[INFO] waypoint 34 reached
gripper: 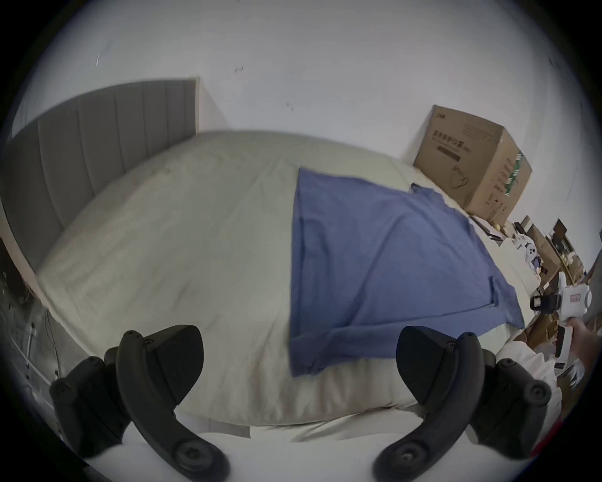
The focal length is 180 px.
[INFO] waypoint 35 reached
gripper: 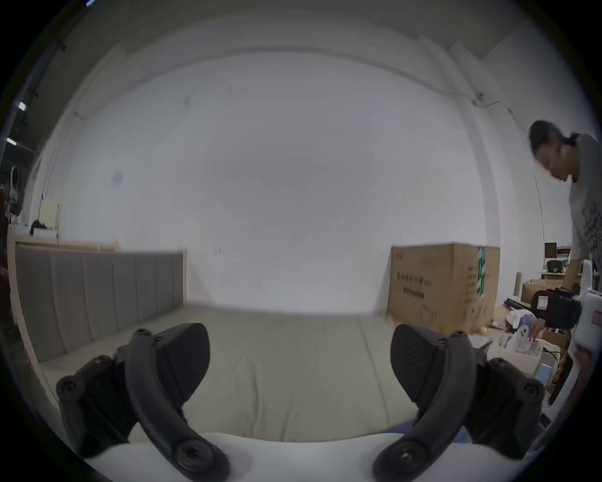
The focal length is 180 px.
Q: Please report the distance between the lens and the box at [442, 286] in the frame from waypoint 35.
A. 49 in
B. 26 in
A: B.
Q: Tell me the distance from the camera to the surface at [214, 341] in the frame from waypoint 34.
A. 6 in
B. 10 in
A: A.
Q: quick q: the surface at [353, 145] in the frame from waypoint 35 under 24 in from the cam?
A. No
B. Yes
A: A.
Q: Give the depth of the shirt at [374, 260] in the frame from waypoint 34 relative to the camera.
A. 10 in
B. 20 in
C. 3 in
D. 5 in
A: A.
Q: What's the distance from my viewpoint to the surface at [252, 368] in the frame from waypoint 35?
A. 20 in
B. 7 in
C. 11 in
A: A.
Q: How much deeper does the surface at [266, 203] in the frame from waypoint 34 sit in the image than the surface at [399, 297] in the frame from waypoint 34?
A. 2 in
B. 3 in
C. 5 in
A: C.
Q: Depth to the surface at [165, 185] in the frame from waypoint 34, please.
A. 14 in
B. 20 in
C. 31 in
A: A.
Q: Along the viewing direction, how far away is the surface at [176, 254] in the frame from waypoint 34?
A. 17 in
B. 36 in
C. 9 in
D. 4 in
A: C.
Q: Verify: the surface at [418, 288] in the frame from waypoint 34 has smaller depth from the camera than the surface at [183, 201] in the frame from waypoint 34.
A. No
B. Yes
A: B.
